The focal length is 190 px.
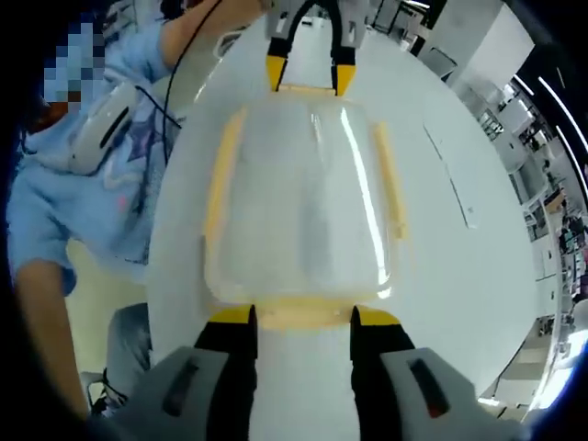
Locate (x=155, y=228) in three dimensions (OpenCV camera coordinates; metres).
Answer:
(-0.204, 0.007, 0.207)

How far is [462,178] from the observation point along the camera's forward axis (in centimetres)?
34.9

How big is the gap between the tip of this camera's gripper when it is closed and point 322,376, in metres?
0.137

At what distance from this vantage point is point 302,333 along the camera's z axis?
195mm

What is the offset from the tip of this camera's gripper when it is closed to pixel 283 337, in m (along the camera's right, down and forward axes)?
(-0.036, 0.073, 0.062)

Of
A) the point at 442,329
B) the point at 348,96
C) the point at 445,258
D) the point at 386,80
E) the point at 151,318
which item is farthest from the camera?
the point at 386,80

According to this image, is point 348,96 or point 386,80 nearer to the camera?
point 348,96

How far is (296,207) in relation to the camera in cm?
20.4

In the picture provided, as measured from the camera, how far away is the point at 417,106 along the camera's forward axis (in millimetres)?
436

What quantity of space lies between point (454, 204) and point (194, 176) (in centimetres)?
47.2

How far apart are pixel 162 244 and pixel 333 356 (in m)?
0.257

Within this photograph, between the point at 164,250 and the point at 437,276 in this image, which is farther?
the point at 437,276

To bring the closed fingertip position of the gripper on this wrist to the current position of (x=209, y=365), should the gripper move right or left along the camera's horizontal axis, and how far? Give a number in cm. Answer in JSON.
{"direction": "left", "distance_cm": 4.5}

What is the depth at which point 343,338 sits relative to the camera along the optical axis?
19.8 cm

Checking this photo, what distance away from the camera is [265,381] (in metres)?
0.165

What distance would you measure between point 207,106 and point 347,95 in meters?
0.312

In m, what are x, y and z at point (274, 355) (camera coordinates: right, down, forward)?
(-0.035, 0.149, 0.180)

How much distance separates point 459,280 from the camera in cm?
25.0

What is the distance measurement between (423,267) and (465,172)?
0.335 metres

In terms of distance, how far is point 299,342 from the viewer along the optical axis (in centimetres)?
19.0

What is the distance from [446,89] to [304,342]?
4.067ft

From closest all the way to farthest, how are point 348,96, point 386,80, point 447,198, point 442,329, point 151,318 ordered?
point 151,318, point 442,329, point 447,198, point 348,96, point 386,80

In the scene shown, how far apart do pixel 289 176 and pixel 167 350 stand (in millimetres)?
265

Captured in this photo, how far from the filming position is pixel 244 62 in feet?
1.280

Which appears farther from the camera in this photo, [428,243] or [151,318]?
[428,243]

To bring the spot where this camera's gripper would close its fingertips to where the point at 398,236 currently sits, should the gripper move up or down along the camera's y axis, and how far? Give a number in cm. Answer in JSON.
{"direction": "up", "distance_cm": 3.6}

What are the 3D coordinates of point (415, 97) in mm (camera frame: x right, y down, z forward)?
(365, -414, 461)
